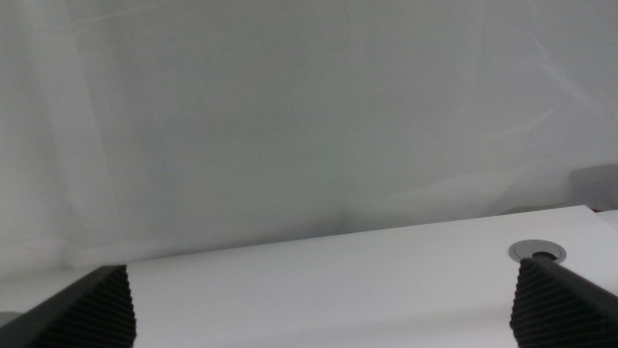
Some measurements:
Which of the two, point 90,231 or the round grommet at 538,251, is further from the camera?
point 90,231
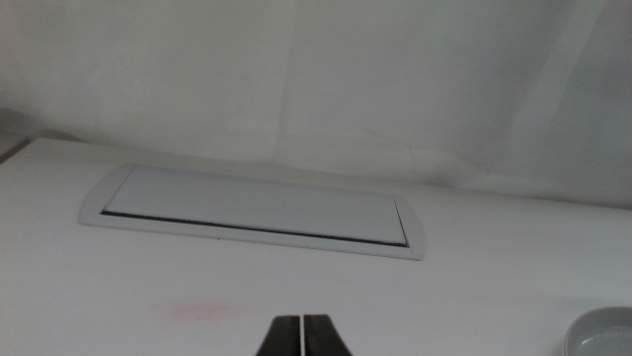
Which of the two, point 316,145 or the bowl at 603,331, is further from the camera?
point 316,145
